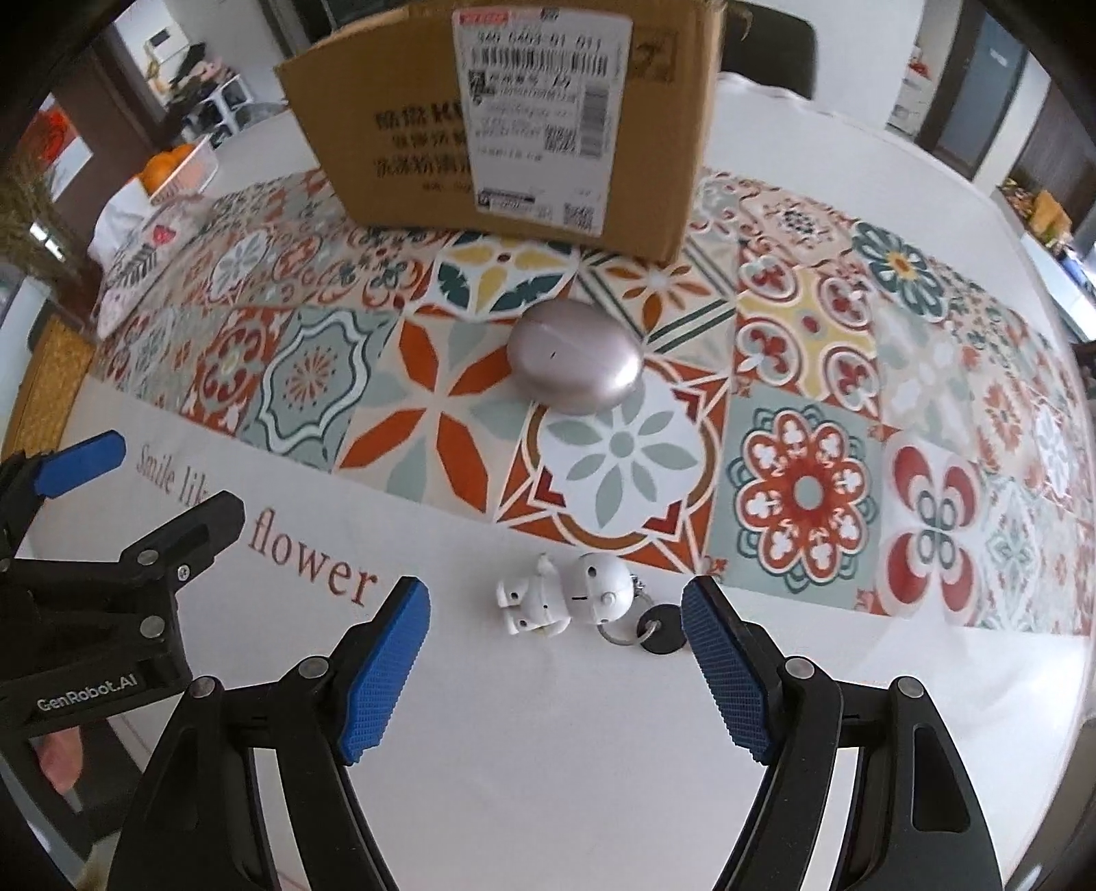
**Tell me the distance from the viewpoint to the small white robot figure keychain.
a: 5.8 cm
b: 9.2 cm
c: 14.6 cm**
c

**Please tell me the depth of the cardboard box as seen from the camera.
a: 8.9 cm
b: 14.3 cm**
b

**Measure the width of the silver oval case from the image.
a: 15.6 cm
b: 5.8 cm
c: 25.5 cm
d: 9.6 cm**
b

**Say the depth of the silver oval case.
a: 17.0 cm
b: 29.8 cm**
a

